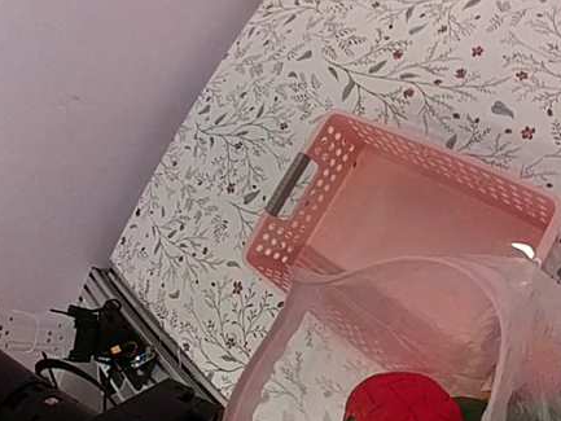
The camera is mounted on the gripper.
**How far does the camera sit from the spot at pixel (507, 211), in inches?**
Somewhere near 16.3 inches.

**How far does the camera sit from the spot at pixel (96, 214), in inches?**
Somewhere near 33.5 inches.

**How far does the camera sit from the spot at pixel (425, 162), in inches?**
Somewhere near 18.2 inches.

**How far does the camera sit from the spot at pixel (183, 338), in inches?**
Somewhere near 25.4 inches.

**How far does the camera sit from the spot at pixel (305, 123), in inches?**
Somewhere near 25.3 inches.

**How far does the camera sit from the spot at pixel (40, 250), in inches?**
Somewhere near 31.1 inches.

